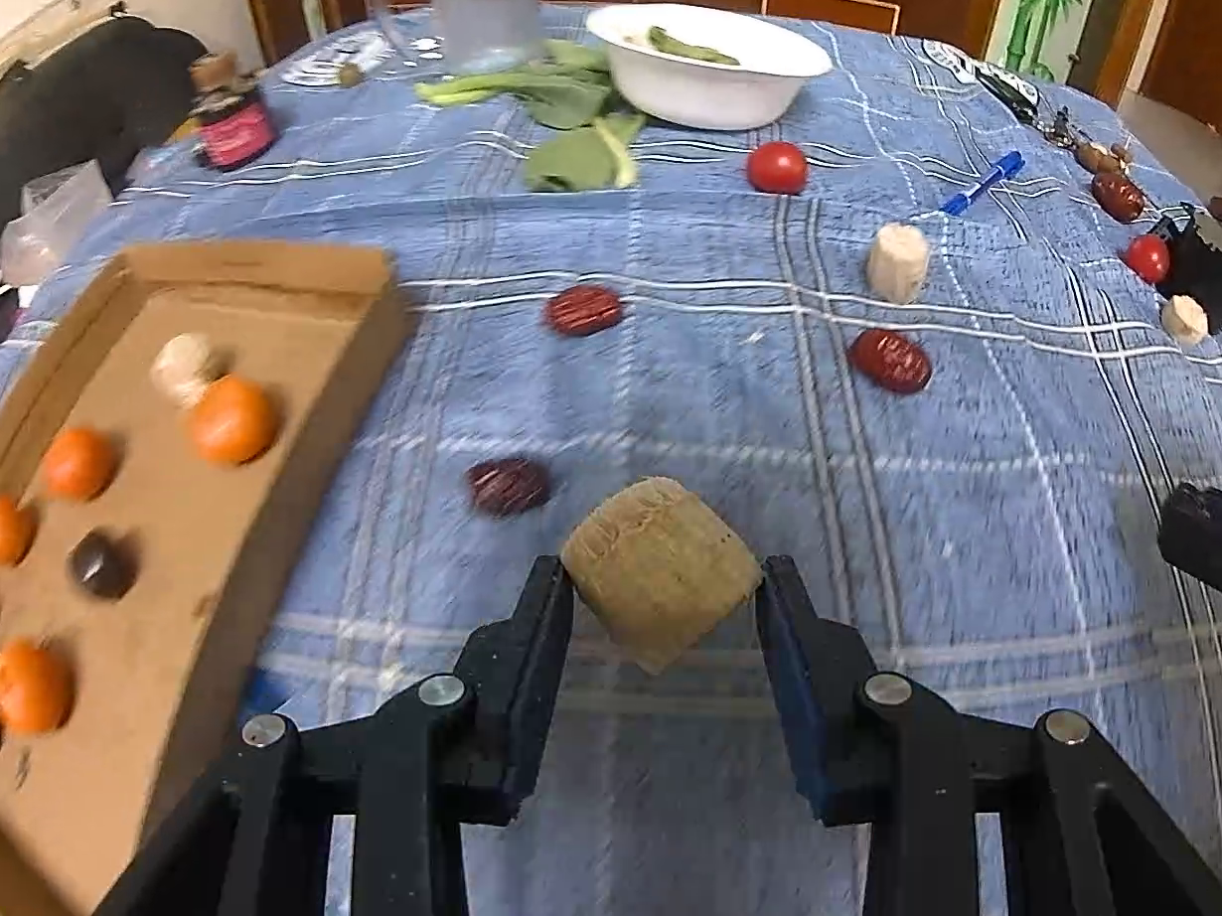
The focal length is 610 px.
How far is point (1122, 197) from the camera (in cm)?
31.8
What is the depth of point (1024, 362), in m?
0.238
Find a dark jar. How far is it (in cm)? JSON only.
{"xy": [230, 126], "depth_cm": 31.7}
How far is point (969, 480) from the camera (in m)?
0.202
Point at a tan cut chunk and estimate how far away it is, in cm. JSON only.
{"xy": [658, 573], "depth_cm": 10.4}
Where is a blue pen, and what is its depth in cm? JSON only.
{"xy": [996, 173], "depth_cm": 33.2}
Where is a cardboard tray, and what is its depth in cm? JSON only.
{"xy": [171, 499], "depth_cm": 18.0}
